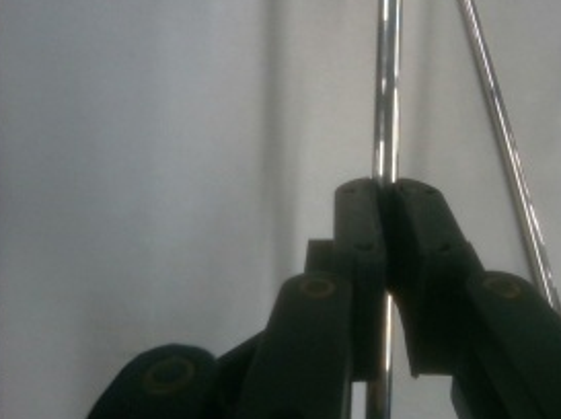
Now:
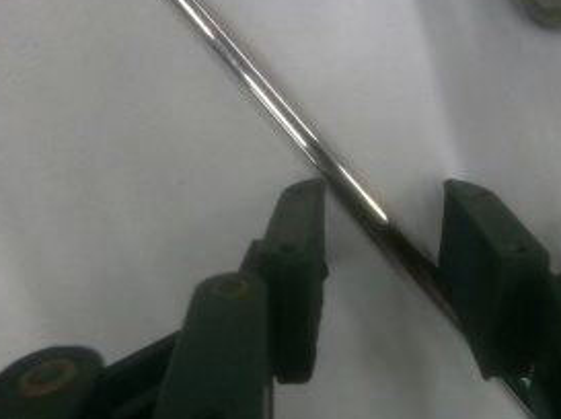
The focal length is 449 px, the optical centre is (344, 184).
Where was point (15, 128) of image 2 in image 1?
[368, 139]
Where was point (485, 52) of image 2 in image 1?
out of view
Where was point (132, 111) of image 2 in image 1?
[435, 156]
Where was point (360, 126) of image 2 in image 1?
[543, 211]
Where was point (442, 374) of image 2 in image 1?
hidden
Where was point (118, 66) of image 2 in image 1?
[439, 128]
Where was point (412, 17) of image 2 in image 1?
out of view
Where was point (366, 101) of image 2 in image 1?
[551, 199]
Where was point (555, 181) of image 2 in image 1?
out of view
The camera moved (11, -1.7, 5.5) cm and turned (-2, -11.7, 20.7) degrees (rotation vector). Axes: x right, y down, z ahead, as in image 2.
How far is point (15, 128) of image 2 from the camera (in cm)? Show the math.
Same point in image 1: (368, 139)
Lens distortion: small
Corrected for the turn = (368, 139) rotated by (2, 11.7, -20.7) degrees = (439, 99)
Disparity in x = 439 - 15 = 424 px
Pixels from centre = 439 - 344 = 95 px
Depth = (focal length · move right - pixels from centre · move ahead) / disparity = (449 · 11 - 95 · 5.5) / 424 = (4939 - 522.5) / 424 = 4416.5 / 424 = 10.4 cm
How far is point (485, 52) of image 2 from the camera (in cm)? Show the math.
Same point in image 1: out of view, so can't triangulate
Depth by eye ≈ 10.7 cm
